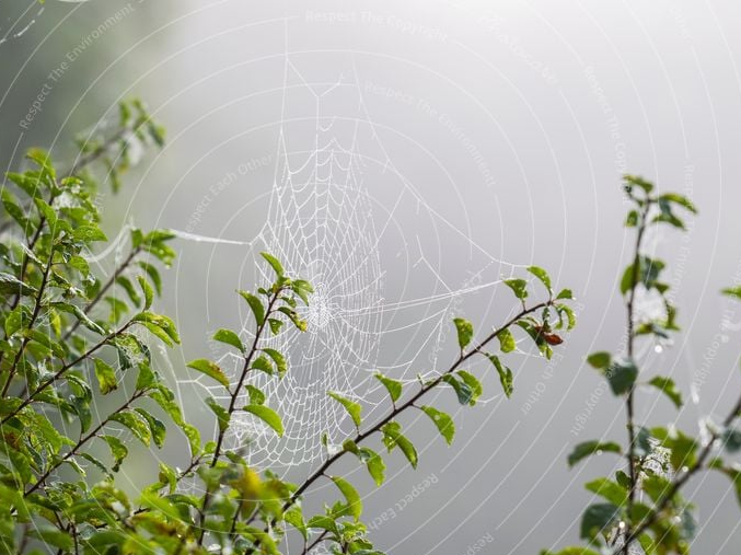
length of the green leaf seen at (591, 450) = 0.036 meters
